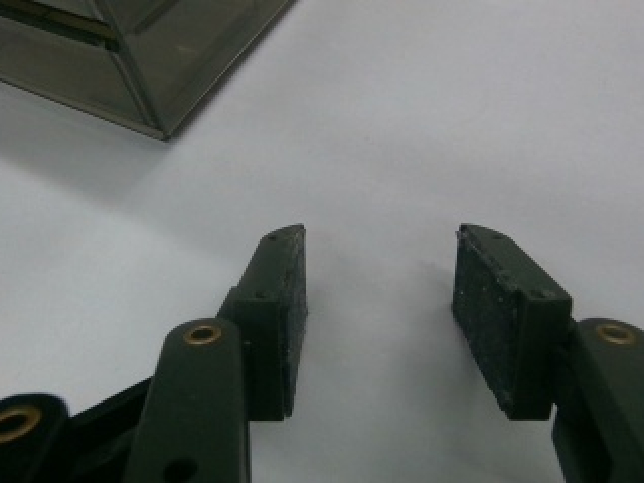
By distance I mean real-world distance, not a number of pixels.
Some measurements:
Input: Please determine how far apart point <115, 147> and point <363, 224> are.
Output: ~8.3 centimeters
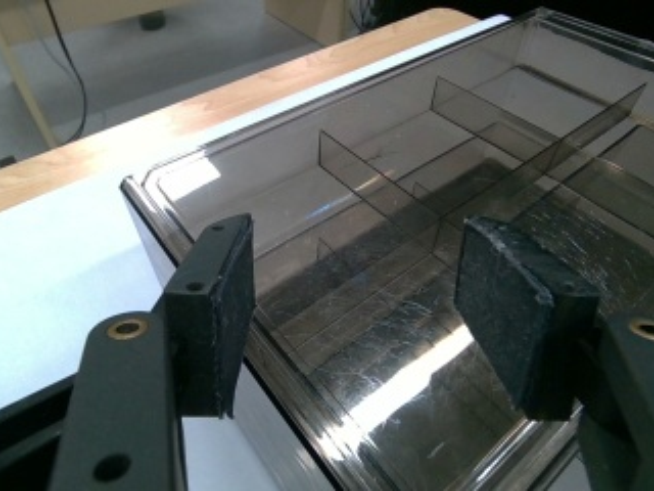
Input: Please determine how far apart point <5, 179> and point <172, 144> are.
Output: ~12.4 centimeters
